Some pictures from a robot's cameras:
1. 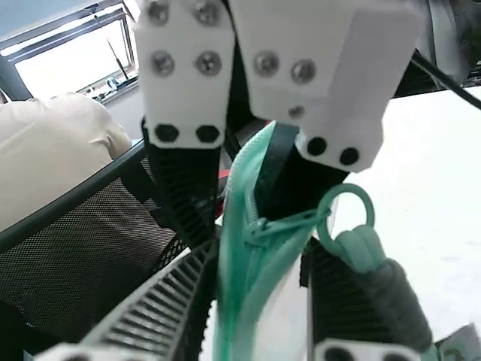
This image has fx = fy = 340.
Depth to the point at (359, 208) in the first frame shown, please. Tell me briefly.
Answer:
Looks like 38.5 cm.
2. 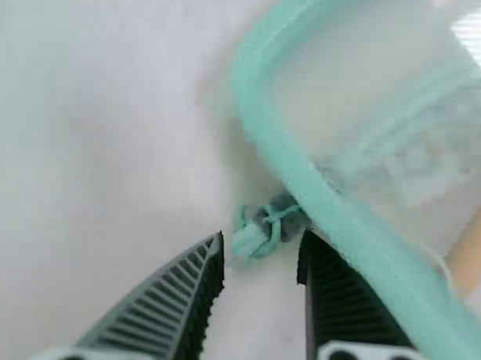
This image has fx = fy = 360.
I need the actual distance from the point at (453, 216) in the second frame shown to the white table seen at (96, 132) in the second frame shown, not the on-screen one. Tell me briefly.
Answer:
Roughly 14.9 cm in a straight line.
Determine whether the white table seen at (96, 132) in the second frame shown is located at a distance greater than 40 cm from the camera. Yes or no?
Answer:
No.
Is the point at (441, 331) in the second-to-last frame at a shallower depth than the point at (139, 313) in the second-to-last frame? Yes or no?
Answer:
No.
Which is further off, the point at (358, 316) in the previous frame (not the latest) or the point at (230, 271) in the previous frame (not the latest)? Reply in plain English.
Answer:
Farther: the point at (230, 271) in the previous frame (not the latest)
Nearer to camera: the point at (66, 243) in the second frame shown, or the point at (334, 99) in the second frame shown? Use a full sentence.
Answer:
The point at (334, 99) in the second frame shown sits closer.
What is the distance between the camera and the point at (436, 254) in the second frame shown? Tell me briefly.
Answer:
That's 13.6 cm.
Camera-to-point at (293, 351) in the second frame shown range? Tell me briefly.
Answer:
About 15.2 cm from the camera.
